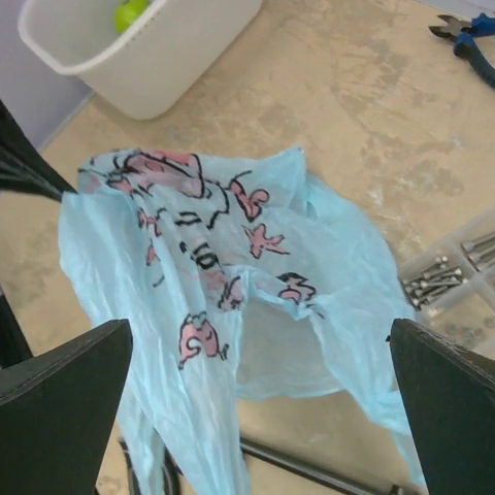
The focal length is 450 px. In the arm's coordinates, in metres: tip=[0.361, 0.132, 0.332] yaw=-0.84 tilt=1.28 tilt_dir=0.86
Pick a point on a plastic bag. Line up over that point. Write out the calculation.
Plastic bag: pixel (221, 252)
Spot straight below the gripper: (375, 405)
Offset right in the image ≈ -0.112 m
Offset up in the image ≈ 0.127 m
Image right, in the arm's axes = (cos(yaw), sin(yaw)) = (cos(-0.84), sin(-0.84)) = (0.667, -0.745)
Image up, in the arm's axes = (-sin(yaw), cos(yaw)) = (0.745, 0.667)
Move = offset right × image right + offset up × image up = -0.112 × (0.667, -0.745) + 0.127 × (0.745, 0.667) = (0.020, 0.168) m
New position = tip + move = (0.361, 0.132) + (0.020, 0.168) = (0.381, 0.300) m
Distance to move = √(0.020² + 0.168²) = 0.169 m
Lined up to begin with (within 0.02 m)? 0.169 ≥ 0.02, so no
